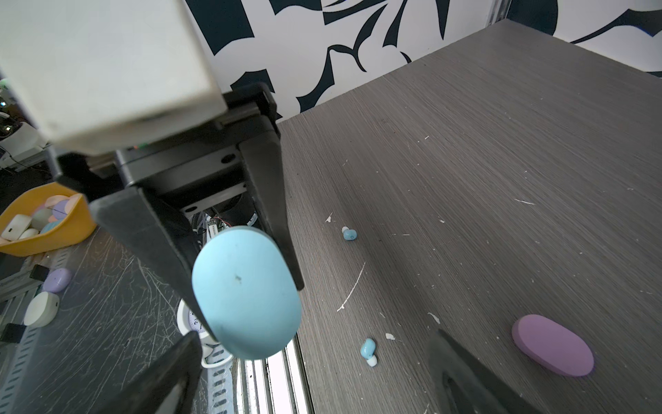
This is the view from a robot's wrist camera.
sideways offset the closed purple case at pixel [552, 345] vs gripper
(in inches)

9.1 in right, more or less.

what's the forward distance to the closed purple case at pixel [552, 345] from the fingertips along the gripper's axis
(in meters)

Approximately 0.088 m.

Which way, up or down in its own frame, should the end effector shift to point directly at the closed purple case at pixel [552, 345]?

It's down.

